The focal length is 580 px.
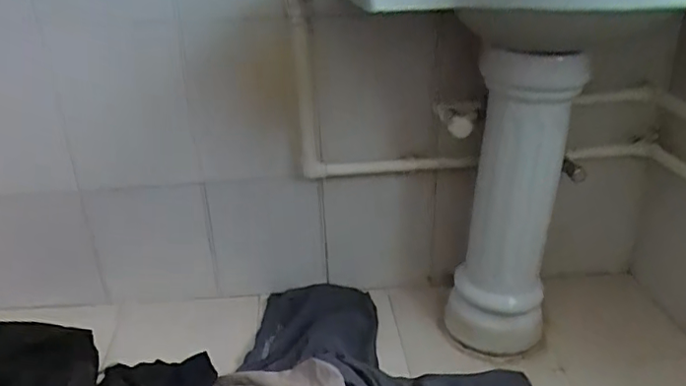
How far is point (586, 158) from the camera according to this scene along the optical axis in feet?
3.792

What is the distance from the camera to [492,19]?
969 millimetres

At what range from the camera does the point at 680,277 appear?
1135 millimetres

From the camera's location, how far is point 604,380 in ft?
3.464

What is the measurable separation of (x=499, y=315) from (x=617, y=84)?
55.6cm

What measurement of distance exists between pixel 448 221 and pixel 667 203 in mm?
438

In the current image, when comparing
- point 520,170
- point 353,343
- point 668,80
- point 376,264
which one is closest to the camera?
point 520,170

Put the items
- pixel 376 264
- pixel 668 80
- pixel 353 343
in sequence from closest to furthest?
pixel 353 343 < pixel 668 80 < pixel 376 264

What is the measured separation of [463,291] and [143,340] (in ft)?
2.274

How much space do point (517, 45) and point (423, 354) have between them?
647 mm

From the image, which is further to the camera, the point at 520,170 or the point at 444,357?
the point at 444,357

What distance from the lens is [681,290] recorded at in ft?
3.706

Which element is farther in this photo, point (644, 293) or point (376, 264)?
point (376, 264)

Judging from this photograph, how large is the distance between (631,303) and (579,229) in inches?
6.96

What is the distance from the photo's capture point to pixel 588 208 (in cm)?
119.9

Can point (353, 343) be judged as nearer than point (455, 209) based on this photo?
Yes

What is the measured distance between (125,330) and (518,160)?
89.9 centimetres

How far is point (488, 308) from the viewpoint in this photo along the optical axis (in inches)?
45.29

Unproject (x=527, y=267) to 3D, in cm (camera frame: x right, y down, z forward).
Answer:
(35.4, 14.3, 111.1)

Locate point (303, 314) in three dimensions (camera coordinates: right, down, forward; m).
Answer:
(-0.084, 0.255, 1.212)

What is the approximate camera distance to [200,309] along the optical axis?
1.292 metres

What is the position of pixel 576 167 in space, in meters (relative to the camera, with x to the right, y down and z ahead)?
(0.466, -0.050, 1.159)

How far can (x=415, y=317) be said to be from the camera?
127.7 cm
